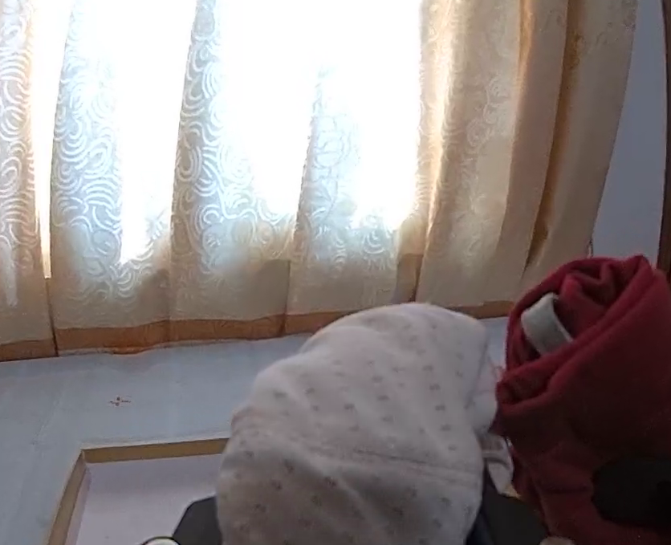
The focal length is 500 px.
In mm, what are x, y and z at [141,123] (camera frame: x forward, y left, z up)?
(487, 209, 165)

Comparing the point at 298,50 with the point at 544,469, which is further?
the point at 298,50

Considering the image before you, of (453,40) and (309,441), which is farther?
(453,40)

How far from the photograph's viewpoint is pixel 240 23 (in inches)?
19.11

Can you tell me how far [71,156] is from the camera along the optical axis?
1.522ft

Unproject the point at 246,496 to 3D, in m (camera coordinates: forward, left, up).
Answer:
(0.071, 0.014, -0.035)

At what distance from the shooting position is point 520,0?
57.7 cm

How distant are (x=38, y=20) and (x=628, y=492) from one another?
24.23 inches

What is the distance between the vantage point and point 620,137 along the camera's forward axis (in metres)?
0.748

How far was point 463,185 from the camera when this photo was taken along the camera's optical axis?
0.615m

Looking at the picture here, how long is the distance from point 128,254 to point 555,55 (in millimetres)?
618

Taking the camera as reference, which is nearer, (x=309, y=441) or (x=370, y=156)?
(x=309, y=441)

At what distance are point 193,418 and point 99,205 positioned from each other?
10.25 inches

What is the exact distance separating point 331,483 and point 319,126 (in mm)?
522

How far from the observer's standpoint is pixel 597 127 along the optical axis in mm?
652

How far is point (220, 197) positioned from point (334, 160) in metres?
0.138

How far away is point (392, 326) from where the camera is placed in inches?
3.91

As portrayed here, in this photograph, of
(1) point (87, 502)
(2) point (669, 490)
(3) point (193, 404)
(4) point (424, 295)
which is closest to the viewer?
(2) point (669, 490)

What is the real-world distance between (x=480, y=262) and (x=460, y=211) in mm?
82

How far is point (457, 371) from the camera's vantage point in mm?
94

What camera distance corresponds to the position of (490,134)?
60.2 centimetres

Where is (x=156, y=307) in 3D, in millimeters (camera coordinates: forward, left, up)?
(555, 212, -37)

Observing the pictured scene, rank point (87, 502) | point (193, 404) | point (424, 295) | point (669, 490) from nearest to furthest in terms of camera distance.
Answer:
1. point (669, 490)
2. point (87, 502)
3. point (193, 404)
4. point (424, 295)
